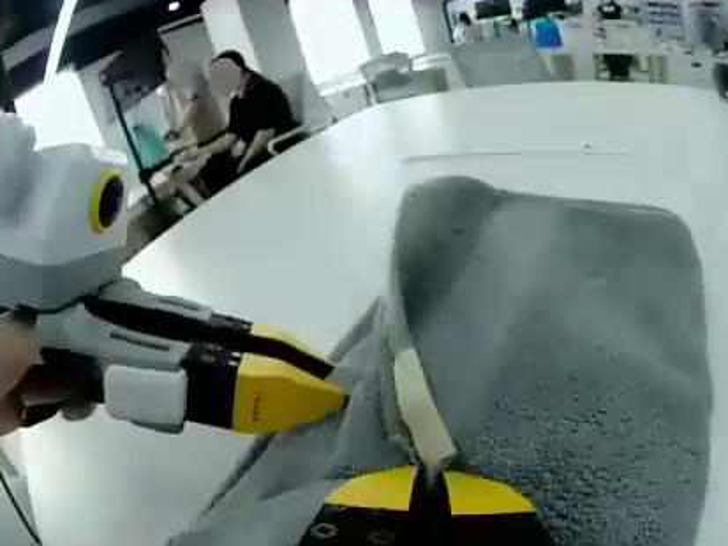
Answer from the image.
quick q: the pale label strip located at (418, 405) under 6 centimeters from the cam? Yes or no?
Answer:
no
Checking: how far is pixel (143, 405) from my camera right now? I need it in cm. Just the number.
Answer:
11.0
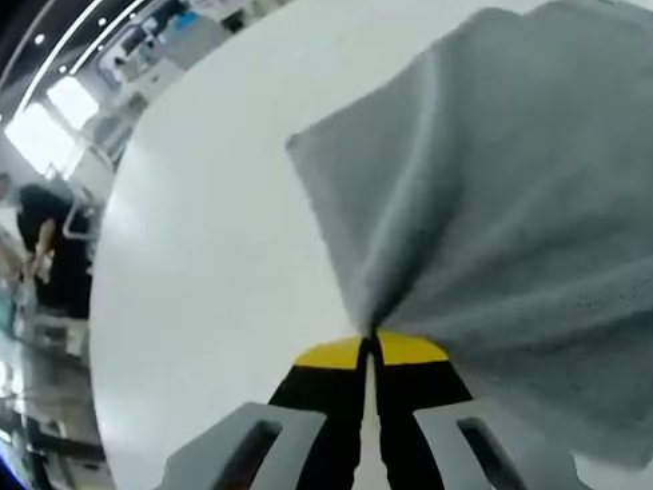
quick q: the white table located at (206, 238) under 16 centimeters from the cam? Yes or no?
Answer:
no
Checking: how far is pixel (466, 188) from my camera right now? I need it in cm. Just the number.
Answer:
14.4
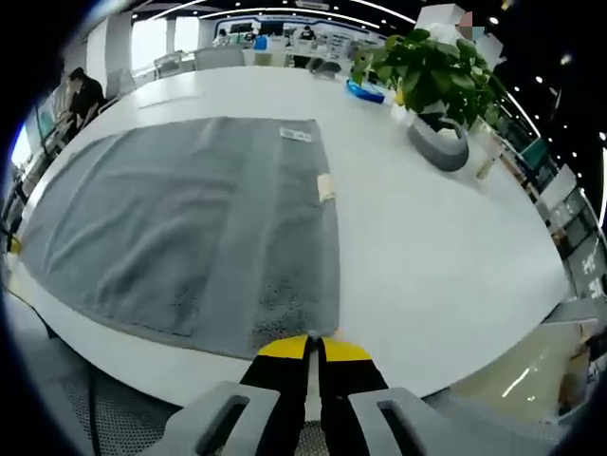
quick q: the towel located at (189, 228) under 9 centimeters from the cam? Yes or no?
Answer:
no
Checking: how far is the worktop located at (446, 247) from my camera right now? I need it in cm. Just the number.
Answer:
20.0
